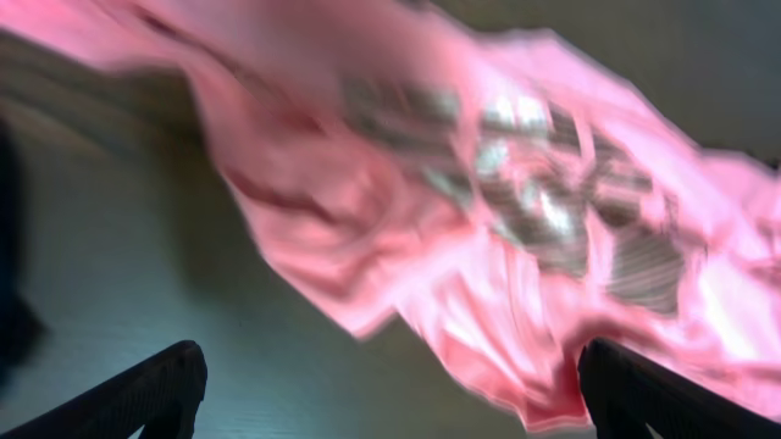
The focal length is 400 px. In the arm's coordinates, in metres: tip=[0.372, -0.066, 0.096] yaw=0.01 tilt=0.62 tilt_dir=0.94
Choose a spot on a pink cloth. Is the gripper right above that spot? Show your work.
Pink cloth: at (403, 194)
Going straight down, the gripper lands at: (305, 293)
Error right in the image ≈ 0.052 m
Error up in the image ≈ 0.050 m
Image right, in the arm's axes = (cos(yaw), sin(yaw)) = (cos(0.01), sin(0.01)) = (1.000, 0.010)
Image up, in the arm's axes = (-sin(yaw), cos(yaw)) = (-0.010, 1.000)
Move = error right × image right + error up × image up = 0.052 × (1.000, 0.010) + 0.050 × (-0.010, 1.000) = (0.051, 0.051) m
Target = tip + move = (0.372, -0.066) + (0.051, 0.051) = (0.423, -0.015) m
Distance to move = √(0.051² + 0.051²) = 0.072 m
Lined up (within 0.02 m)? 0.072 ≥ 0.02, so no
